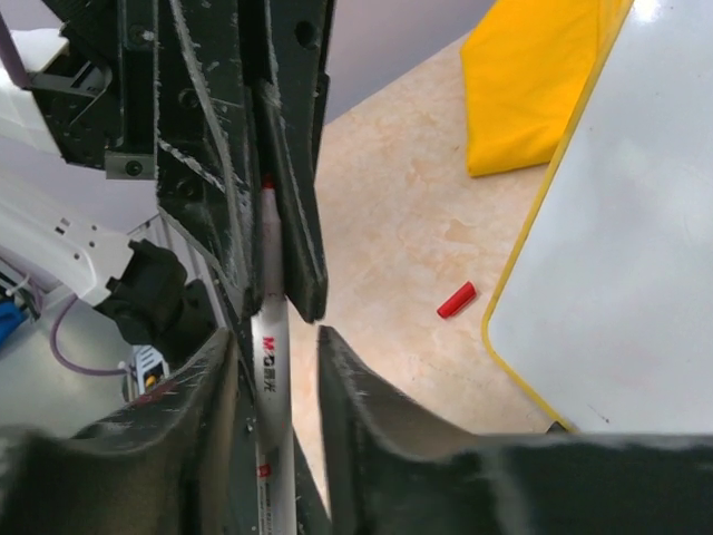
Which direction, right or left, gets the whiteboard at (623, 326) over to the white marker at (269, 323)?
left
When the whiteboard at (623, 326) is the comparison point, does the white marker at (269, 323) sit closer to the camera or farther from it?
closer
